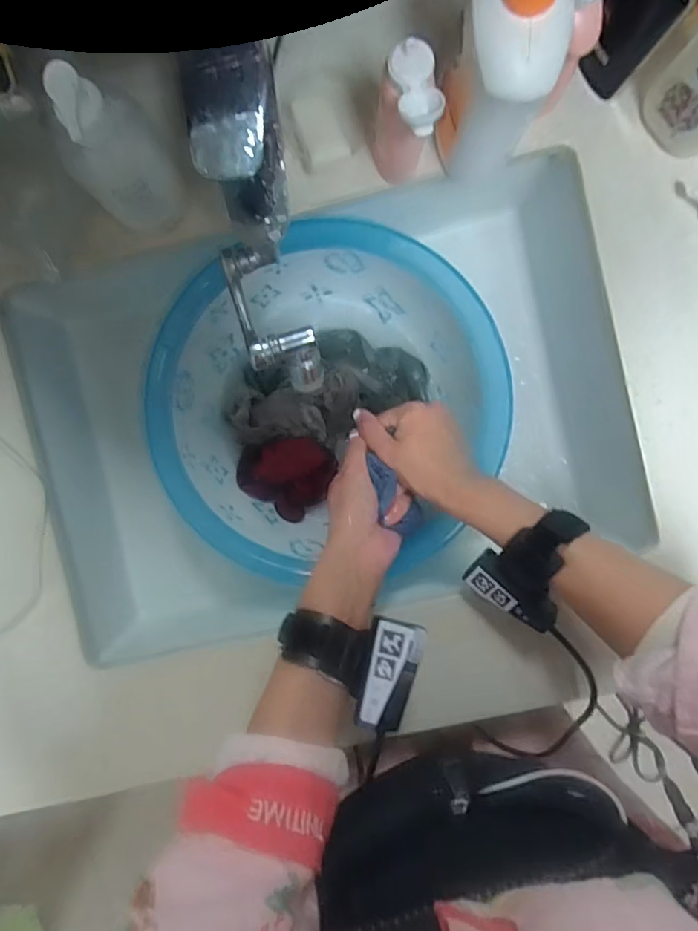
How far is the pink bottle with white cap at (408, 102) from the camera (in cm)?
39.0
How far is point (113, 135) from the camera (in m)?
0.35
